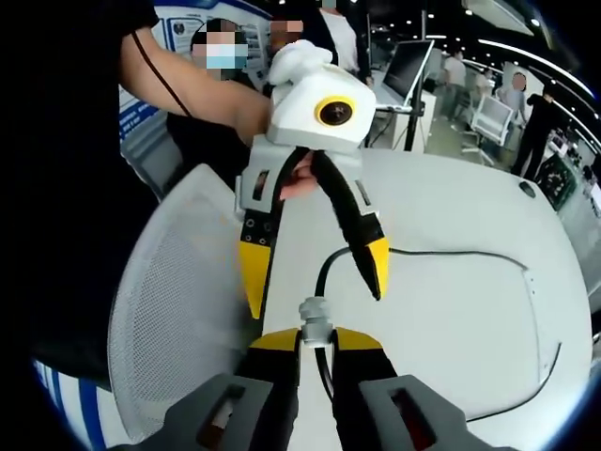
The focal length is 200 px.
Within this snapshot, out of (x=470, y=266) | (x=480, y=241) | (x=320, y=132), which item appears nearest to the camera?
(x=320, y=132)

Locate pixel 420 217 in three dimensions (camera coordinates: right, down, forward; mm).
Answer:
(236, -34, 377)

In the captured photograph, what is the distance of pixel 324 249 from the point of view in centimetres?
34.6

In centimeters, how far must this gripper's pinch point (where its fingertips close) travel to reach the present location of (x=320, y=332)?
2.2

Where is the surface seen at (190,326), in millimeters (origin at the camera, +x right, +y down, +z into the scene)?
(-174, 136, 230)

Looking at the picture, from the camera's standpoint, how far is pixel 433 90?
8.471 feet

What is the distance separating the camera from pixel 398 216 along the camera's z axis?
382 mm

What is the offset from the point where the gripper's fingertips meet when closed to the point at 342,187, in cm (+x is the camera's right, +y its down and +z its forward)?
(2.2, -9.8, 2.6)

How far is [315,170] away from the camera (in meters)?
0.16

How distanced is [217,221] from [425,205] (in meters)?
0.44

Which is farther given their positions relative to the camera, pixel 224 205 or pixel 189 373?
pixel 224 205

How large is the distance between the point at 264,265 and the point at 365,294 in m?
0.21

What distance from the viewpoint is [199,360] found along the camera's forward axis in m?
0.22

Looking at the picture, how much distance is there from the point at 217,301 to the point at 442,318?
0.37 m

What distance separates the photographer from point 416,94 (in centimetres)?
49.7

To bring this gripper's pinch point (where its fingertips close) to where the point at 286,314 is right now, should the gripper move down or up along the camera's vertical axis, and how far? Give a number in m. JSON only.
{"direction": "down", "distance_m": 0.059}

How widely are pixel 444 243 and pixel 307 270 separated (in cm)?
27.6

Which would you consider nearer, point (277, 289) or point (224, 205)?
point (277, 289)

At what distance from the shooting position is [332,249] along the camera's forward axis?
1.132 feet

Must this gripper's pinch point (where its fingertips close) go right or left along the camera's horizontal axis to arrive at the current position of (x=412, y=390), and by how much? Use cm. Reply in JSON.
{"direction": "right", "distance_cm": 3.1}

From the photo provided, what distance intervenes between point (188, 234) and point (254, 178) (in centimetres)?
20.7

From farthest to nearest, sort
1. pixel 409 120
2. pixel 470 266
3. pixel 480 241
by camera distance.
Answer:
1. pixel 409 120
2. pixel 480 241
3. pixel 470 266

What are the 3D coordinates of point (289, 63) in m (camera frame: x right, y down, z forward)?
(-0.013, -0.116, 0.098)

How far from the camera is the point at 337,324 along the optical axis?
26.4cm

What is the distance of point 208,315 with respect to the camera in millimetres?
265

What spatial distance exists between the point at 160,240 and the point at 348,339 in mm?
271

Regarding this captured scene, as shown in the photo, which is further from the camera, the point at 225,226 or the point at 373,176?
the point at 373,176
